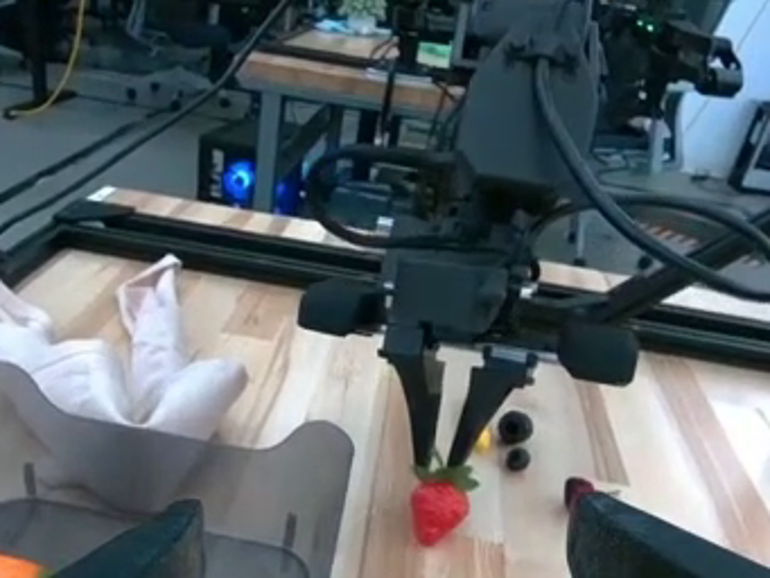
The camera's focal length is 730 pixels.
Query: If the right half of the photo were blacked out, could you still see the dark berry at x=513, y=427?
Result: no
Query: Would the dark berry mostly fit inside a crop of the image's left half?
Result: no
